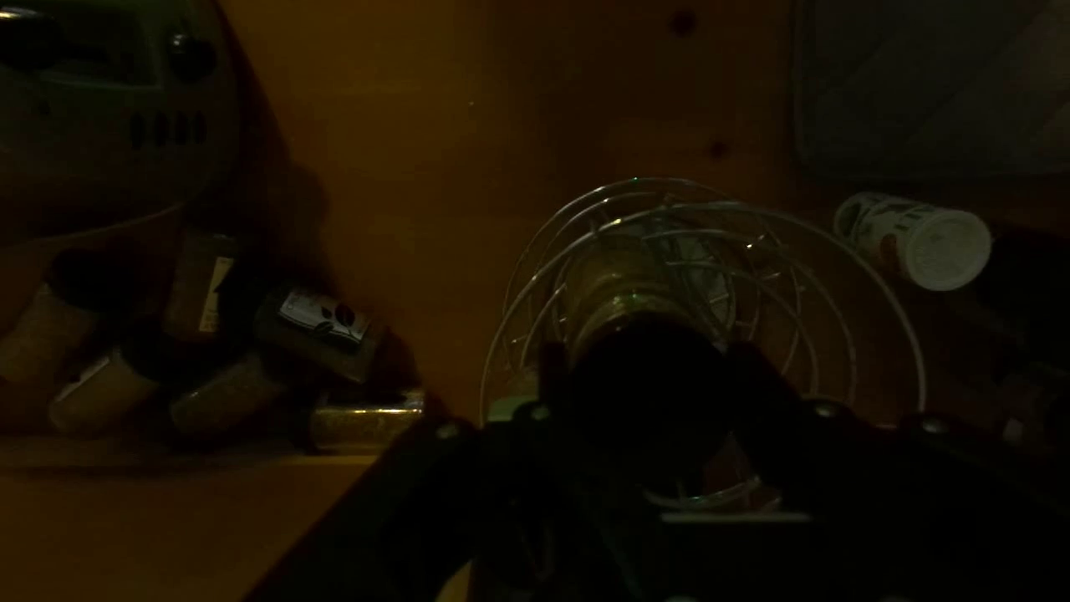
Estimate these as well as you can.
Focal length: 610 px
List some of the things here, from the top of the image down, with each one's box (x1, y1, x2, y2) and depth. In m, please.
- grey quilted pot holder: [793, 0, 1070, 180], 0.365 m
- white plastic container: [833, 192, 991, 291], 0.309 m

